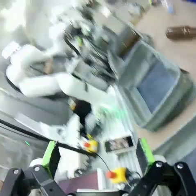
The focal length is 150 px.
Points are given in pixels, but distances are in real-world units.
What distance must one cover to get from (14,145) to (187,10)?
9.571 ft

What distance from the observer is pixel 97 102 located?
1.003 metres

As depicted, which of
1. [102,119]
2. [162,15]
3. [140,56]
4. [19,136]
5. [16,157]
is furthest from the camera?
[19,136]

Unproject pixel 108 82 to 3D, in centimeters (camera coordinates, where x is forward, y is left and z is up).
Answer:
(259.9, -19.3, 27.2)

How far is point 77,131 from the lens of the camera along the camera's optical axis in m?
1.129

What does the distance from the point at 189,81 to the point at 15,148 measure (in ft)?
9.041

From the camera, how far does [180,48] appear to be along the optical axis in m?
0.505

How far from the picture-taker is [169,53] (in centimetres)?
55.1

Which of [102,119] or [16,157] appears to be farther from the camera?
[16,157]

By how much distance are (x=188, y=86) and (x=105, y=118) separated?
2.311 feet

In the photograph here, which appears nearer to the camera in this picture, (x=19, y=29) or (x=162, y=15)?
(x=162, y=15)

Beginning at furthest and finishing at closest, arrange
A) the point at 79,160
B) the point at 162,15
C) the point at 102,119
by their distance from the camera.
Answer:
the point at 102,119 > the point at 79,160 > the point at 162,15

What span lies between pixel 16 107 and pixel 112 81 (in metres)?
2.208

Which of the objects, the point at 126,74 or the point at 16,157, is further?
the point at 16,157

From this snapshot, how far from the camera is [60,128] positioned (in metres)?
1.302

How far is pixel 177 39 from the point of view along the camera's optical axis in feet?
1.743

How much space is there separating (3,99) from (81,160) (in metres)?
2.789

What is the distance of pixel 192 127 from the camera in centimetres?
31.6

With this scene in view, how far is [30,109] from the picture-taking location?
3269mm

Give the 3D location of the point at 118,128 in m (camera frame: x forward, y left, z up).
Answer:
(0.886, -0.127, -0.187)

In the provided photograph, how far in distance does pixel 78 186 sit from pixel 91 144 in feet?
0.969

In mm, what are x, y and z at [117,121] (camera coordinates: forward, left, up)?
(918, -126, -148)

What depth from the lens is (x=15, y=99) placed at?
3.088 meters
